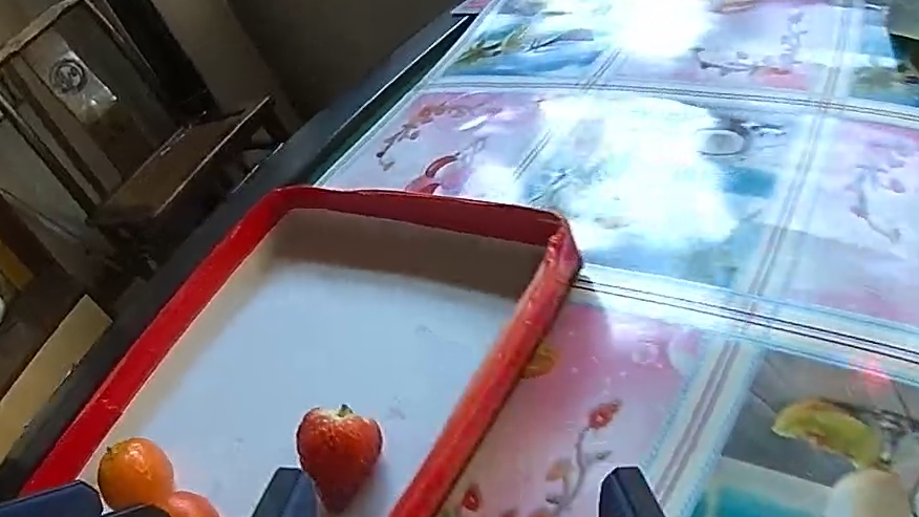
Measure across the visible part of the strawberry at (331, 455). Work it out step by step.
Real size ~ 2.9 cm
Endpoints: (296, 438), (368, 474)
Size in pixels = sqrt((368 - 296)**2 + (474 - 438)**2) = 80 px
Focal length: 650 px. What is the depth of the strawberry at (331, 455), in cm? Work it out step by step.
Depth = focal length * real size / size in pixels = 650 * 2.9 / 80 = 23.6 cm
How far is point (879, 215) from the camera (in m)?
0.22
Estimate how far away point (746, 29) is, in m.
0.34
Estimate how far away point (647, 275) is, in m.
0.25
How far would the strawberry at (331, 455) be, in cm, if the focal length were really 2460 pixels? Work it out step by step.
Depth = focal length * real size / size in pixels = 2460 * 2.9 / 80 = 89.2 cm
